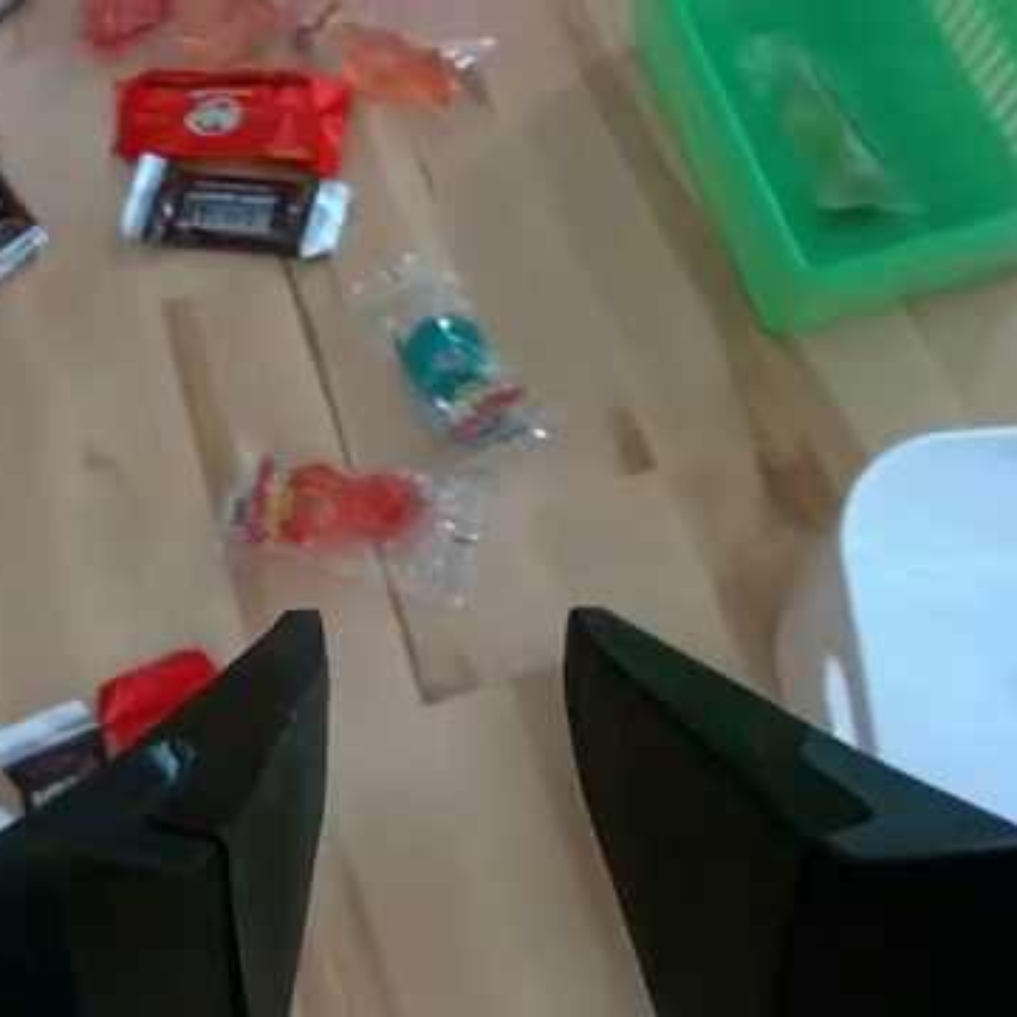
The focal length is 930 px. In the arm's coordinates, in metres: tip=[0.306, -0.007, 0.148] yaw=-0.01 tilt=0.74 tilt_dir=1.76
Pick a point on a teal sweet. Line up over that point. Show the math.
Teal sweet: at (447, 360)
Going straight down, the gripper lands at: (526, 768)
Offset right in the picture ~ -0.017 m
Offset up in the picture ~ 0.122 m
Picture right, in the arm's axes = (cos(yaw), sin(yaw)) = (cos(-0.01), sin(-0.01)) = (1.000, -0.010)
Picture up, in the arm's axes = (-sin(yaw), cos(yaw)) = (0.010, 1.000)
Move = offset right * picture right + offset up * picture up = -0.017 * (1.000, -0.010) + 0.122 * (0.010, 1.000) = (-0.016, 0.122) m
New position = tip + move = (0.306, -0.007) + (-0.016, 0.122) = (0.290, 0.115) m
Length of the move = sqrt((-0.016)**2 + 0.122**2) = 0.123 m
Already lined up (within 0.02 m)? 0.123 >= 0.02, so no
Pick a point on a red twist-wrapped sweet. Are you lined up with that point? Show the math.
Red twist-wrapped sweet: at (329, 515)
Going straight down, the gripper lands at: (526, 768)
Offset right in the picture ~ -0.054 m
Offset up in the picture ~ 0.072 m
Picture right, in the arm's axes = (cos(yaw), sin(yaw)) = (cos(-0.01), sin(-0.01)) = (1.000, -0.010)
Picture up, in the arm's axes = (-sin(yaw), cos(yaw)) = (0.010, 1.000)
Move = offset right * picture right + offset up * picture up = -0.054 * (1.000, -0.010) + 0.072 * (0.010, 1.000) = (-0.053, 0.073) m
New position = tip + move = (0.306, -0.007) + (-0.053, 0.073) = (0.253, 0.066) m
Length of the move = sqrt((-0.053)**2 + 0.073**2) = 0.090 m
Lined up (within 0.02 m)? 0.090 >= 0.02, so no
